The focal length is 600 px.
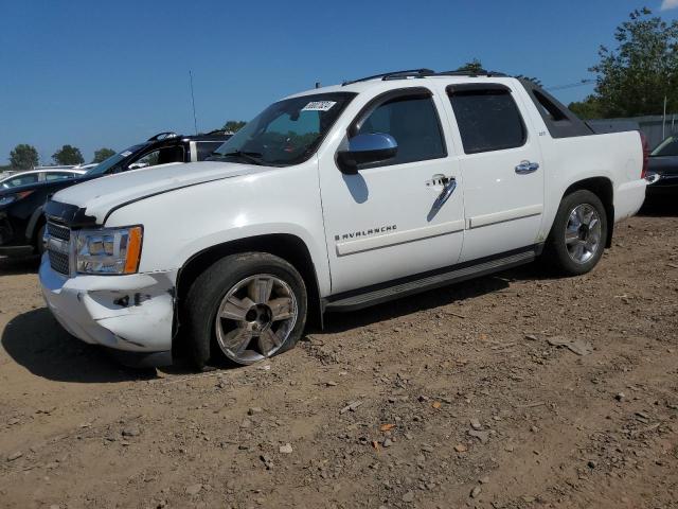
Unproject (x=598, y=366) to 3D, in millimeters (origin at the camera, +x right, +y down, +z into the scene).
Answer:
(1595, 688, 3693)

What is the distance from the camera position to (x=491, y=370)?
3703 millimetres

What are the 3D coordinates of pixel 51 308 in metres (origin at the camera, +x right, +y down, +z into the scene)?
(-1.84, 0.34, 3.84)

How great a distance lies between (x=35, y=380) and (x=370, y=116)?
2834mm

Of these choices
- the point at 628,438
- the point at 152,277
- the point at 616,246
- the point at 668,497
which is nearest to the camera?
the point at 668,497

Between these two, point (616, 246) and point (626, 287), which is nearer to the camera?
point (626, 287)

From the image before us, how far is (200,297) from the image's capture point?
3578 mm

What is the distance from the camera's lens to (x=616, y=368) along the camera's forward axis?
144 inches

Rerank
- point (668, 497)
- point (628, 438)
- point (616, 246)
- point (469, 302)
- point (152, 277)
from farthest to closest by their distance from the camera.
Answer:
1. point (616, 246)
2. point (469, 302)
3. point (152, 277)
4. point (628, 438)
5. point (668, 497)

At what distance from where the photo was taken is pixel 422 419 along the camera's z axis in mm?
3133

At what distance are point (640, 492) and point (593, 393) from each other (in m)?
0.90

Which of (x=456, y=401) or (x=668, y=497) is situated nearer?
(x=668, y=497)

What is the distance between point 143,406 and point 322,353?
4.05 ft

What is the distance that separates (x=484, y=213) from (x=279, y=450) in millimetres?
2632

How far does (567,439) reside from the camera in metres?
2.89

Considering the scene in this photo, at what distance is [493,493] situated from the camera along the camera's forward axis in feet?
8.26

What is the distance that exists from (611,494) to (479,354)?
155 centimetres

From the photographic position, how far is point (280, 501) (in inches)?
99.0

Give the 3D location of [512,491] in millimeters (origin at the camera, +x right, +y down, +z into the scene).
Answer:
(730, 997, 2525)

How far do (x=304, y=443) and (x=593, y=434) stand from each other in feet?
4.63

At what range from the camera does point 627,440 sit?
285cm

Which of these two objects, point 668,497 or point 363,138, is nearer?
point 668,497

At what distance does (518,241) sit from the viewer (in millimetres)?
5062
